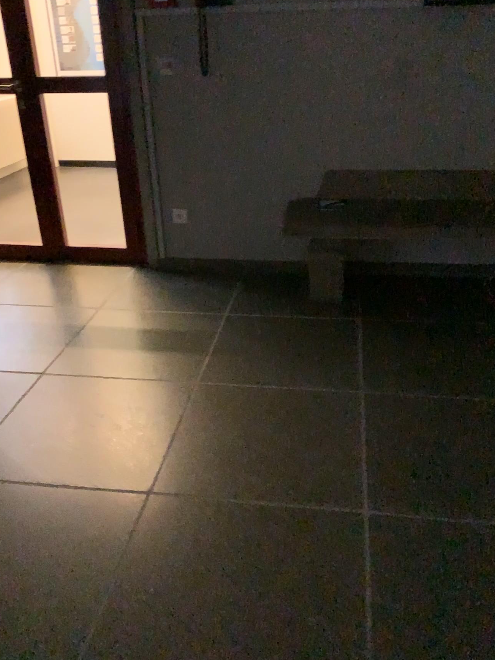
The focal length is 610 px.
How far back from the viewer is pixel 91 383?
2.59 metres

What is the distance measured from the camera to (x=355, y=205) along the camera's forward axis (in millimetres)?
3170

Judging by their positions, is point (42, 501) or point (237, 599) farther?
point (42, 501)

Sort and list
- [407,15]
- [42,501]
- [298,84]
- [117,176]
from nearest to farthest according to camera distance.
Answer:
[42,501]
[407,15]
[298,84]
[117,176]

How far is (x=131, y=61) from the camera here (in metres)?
3.29

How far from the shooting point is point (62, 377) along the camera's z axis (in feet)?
8.65

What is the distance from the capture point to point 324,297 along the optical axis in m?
3.24

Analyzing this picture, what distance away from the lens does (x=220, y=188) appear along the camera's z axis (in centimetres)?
353

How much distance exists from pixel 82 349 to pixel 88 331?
0.18 metres

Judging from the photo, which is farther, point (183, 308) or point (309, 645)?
point (183, 308)

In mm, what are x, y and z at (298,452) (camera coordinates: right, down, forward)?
(179, 433, 2153)

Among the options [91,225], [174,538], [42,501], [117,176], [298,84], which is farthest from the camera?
[91,225]

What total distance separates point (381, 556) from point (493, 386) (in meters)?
1.06

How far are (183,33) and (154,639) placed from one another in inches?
112

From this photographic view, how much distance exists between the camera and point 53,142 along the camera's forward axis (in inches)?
143

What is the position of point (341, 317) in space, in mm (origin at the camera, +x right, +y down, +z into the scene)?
(475, -63, 3077)

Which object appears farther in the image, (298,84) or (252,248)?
(252,248)

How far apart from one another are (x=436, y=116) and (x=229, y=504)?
2.32 meters

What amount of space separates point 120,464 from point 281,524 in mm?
619

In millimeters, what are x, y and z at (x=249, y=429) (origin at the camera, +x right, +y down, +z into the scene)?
(7, 373, 2285)

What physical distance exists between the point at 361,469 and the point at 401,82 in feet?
6.84

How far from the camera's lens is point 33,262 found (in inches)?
155

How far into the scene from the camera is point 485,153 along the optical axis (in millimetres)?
3206
